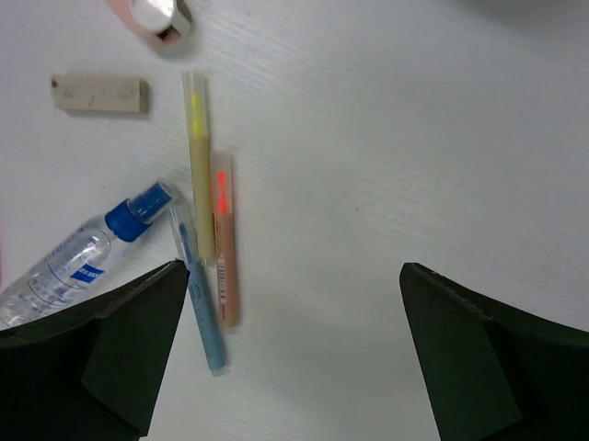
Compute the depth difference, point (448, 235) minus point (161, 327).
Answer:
About 110 millimetres
